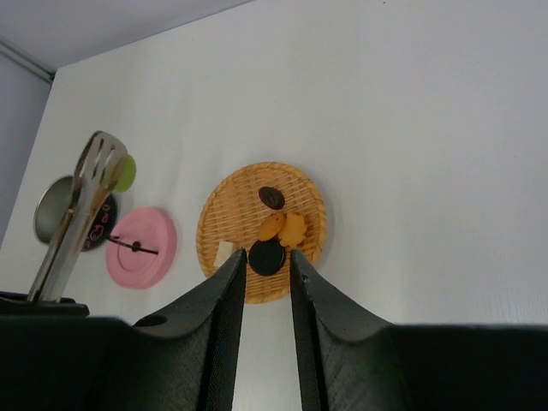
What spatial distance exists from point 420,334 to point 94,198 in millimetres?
352

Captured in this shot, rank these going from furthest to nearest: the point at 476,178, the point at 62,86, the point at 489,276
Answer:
the point at 62,86, the point at 476,178, the point at 489,276

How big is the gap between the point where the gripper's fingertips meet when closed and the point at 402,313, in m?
0.248

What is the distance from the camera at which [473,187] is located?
0.346 metres

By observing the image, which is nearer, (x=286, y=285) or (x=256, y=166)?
(x=286, y=285)

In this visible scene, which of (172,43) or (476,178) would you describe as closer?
(476,178)

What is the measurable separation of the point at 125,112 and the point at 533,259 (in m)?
0.662

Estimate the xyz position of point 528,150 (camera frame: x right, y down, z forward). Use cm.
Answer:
(25.7, -5.9, 33.5)

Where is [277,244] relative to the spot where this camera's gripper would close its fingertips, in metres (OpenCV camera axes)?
(0.008, 0.022, 0.249)

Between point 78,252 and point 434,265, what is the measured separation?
0.359 m

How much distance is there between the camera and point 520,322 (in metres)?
0.297

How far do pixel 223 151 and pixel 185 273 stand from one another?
7.30 inches

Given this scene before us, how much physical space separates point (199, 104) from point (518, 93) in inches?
17.22

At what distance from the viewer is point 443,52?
0.404 m

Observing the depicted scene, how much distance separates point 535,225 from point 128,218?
518 mm

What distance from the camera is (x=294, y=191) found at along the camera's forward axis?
418 millimetres

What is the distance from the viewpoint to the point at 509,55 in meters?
0.370

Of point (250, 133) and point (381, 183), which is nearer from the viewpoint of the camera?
point (381, 183)

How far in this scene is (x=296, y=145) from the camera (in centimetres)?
45.3

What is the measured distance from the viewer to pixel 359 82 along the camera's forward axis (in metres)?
0.441

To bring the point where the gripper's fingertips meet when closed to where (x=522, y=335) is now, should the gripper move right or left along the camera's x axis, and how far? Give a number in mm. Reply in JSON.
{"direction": "right", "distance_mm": 29}

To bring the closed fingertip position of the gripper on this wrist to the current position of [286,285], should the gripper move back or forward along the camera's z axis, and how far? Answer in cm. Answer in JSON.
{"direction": "forward", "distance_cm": 23.1}

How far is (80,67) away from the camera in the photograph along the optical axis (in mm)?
765

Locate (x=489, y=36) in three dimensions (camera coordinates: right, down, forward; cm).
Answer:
(25.1, -20.0, 38.6)

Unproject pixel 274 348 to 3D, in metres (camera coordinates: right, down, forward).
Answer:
(0.001, 0.160, 0.384)

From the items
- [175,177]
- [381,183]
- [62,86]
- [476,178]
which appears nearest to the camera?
[476,178]

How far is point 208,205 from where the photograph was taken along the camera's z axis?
0.455 metres
